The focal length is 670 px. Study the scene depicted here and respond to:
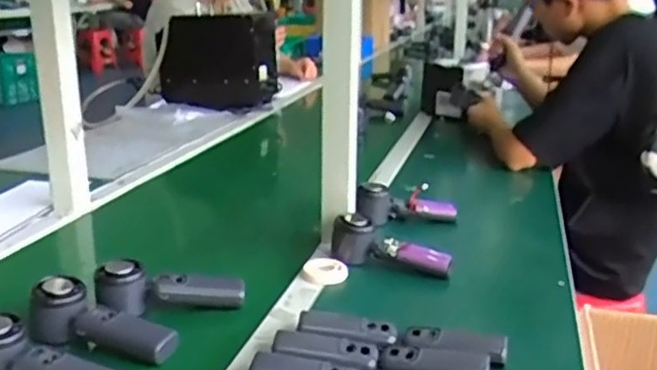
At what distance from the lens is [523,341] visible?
0.70 m

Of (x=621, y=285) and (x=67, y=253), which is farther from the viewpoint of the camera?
(x=621, y=285)

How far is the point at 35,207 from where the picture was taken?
42.02 inches

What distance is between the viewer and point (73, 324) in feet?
2.28

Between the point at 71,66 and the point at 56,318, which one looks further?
the point at 71,66

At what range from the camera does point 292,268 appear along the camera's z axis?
40.48 inches

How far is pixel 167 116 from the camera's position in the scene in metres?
1.55

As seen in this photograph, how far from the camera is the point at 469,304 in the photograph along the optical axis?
82.6 cm

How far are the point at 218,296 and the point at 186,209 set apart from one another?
3.378 feet

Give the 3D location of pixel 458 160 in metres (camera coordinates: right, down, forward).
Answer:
(0.287, -0.053, 1.478)

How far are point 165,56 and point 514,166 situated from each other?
3.106 ft

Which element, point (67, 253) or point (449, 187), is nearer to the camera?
point (67, 253)

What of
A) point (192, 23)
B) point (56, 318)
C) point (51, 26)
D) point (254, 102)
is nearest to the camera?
point (56, 318)

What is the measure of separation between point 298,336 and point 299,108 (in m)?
1.41

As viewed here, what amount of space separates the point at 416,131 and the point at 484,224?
76.6 cm

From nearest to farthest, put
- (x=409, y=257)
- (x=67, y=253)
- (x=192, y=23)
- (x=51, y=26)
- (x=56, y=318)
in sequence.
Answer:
(x=56, y=318)
(x=409, y=257)
(x=51, y=26)
(x=67, y=253)
(x=192, y=23)

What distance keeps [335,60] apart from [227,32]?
843mm

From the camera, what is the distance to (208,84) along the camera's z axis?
1769mm

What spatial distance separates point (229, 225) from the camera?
6.146 ft

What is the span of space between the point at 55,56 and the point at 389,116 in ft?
3.17

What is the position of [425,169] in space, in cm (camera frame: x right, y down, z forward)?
(21.5, -3.5, 148.6)

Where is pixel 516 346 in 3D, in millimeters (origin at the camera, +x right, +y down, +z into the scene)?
(193, 166, 688)

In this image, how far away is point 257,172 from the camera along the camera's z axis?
1.89 meters
